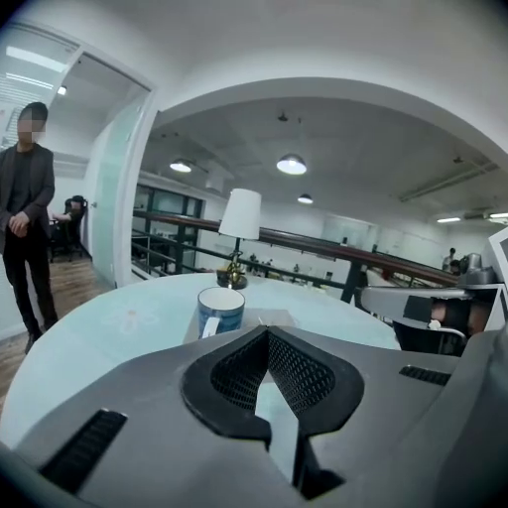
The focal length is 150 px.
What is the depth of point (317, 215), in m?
5.044
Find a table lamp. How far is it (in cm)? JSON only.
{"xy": [239, 230], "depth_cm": 51.2}
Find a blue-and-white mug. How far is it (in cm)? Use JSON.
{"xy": [221, 312], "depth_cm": 19.9}
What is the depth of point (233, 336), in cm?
8.5
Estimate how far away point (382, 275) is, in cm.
404.0
